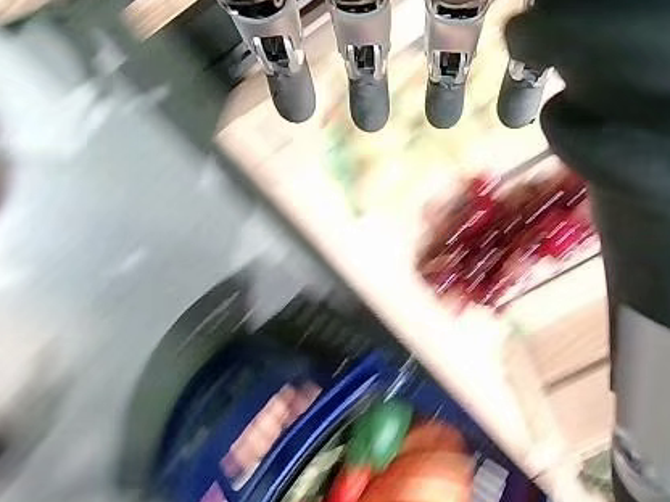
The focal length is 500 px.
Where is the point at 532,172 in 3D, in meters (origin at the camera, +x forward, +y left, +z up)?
(0.416, -0.170, 0.068)

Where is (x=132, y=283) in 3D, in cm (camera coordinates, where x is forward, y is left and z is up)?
(72.2, 26.4, -4.3)

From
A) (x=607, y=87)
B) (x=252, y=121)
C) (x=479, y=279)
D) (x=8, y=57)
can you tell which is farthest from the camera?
(x=8, y=57)

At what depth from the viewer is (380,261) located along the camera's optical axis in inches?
13.05

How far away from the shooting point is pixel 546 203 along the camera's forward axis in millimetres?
399

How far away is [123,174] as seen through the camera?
0.688m

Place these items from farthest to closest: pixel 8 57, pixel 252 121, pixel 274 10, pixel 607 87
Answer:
pixel 8 57
pixel 252 121
pixel 274 10
pixel 607 87

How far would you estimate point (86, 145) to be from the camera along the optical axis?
66.3 centimetres

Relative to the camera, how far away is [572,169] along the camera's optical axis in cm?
6.1

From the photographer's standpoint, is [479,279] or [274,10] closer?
[274,10]

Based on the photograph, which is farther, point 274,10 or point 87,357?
point 87,357

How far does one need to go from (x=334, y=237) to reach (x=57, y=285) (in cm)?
50.8

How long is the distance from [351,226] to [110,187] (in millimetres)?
476

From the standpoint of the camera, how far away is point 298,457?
43.6cm

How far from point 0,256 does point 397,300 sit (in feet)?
1.723

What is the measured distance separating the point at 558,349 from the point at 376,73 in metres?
0.463

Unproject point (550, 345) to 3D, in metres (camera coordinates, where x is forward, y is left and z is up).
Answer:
(0.529, -0.235, -0.104)

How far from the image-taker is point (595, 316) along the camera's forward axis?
517 mm

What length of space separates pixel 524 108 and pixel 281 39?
0.074 m

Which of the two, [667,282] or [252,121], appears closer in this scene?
[667,282]

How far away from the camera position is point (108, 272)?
707mm

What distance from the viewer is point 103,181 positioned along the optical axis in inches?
26.78

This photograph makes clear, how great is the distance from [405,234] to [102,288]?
46.7 centimetres
